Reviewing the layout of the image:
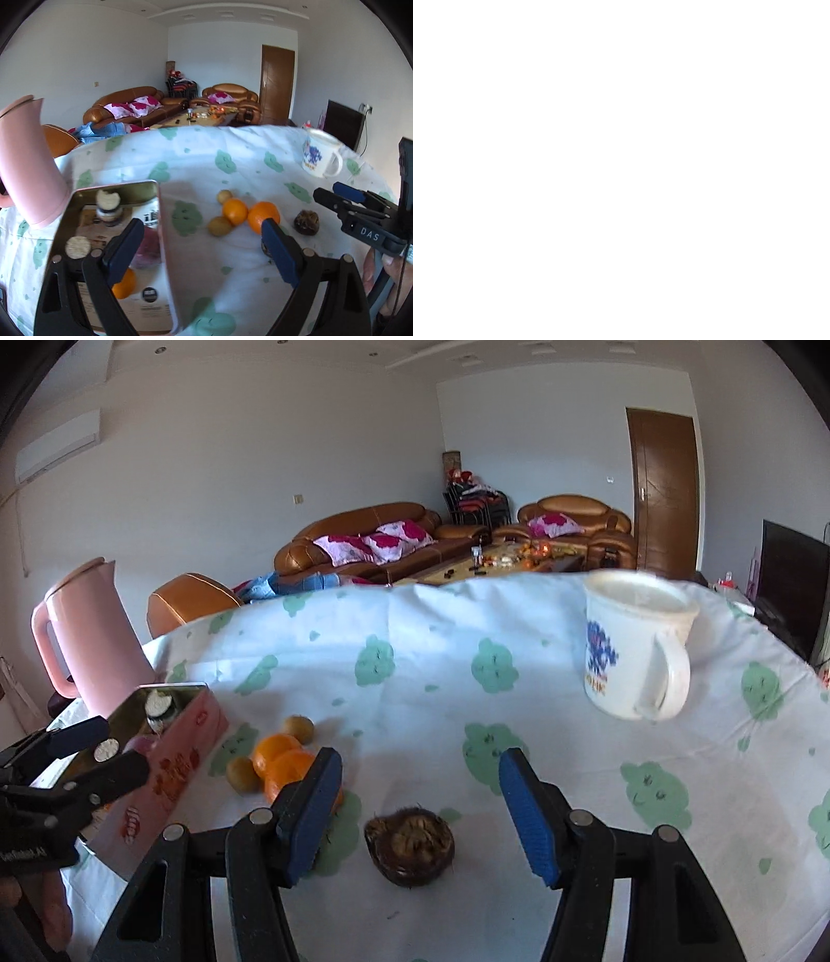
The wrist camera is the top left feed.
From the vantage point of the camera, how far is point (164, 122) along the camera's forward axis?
5.721 ft

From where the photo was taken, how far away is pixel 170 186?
28.3cm

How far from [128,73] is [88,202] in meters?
3.418

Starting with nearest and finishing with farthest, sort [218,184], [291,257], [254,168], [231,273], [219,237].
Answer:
[291,257], [231,273], [219,237], [218,184], [254,168]

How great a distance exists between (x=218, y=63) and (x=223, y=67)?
16.6 centimetres

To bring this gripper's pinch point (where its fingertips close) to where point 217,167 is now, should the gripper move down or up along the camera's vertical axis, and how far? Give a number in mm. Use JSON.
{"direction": "up", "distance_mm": 56}

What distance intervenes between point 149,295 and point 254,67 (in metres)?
4.461

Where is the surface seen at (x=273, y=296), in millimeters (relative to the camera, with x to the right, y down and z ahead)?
(80, 133, 124)

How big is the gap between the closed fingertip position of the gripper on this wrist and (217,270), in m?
0.080

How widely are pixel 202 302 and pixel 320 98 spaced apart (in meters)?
3.056

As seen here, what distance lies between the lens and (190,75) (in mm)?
3696

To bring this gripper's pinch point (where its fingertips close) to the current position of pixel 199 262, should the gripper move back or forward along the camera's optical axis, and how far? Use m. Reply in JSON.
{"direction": "forward", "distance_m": 0.037}

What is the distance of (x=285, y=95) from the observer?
3.360 metres

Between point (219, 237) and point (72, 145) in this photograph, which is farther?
point (72, 145)

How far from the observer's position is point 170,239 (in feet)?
0.637

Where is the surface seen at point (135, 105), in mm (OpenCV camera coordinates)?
(-1100, -1187, 2274)

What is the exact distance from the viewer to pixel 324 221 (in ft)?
0.669

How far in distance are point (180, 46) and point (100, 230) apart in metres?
4.836

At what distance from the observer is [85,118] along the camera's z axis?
1853 mm

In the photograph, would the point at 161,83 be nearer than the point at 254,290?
No

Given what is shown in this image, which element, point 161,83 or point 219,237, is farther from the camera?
point 161,83

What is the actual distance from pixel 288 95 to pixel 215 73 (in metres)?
2.029

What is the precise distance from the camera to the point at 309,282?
1.73 inches

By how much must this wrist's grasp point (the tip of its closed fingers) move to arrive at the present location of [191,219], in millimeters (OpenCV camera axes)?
(-14, 27, 92)

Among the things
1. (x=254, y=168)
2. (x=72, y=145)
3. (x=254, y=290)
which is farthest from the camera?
(x=72, y=145)

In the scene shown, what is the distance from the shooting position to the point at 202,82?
374.2 cm

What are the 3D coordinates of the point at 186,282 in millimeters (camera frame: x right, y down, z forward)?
(-18, 117, 146)
